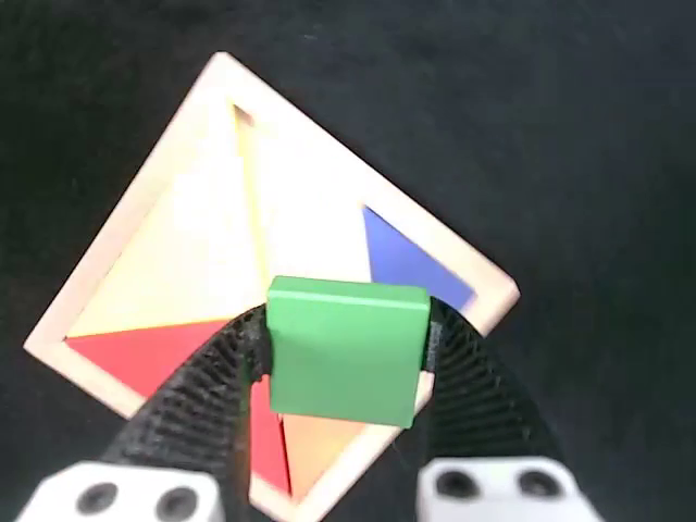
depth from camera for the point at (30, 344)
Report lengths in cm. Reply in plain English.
The camera is separated from the point at (30, 344) by 16.6 centimetres.
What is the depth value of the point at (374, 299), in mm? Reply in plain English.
The camera sees the point at (374, 299) at a depth of 115 millimetres.
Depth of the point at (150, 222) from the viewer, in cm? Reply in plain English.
The point at (150, 222) sits 16.0 centimetres from the camera.
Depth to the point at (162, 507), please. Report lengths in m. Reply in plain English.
The camera sees the point at (162, 507) at a depth of 0.072 metres.
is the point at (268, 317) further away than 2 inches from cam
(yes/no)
yes
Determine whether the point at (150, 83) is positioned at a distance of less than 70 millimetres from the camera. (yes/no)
no
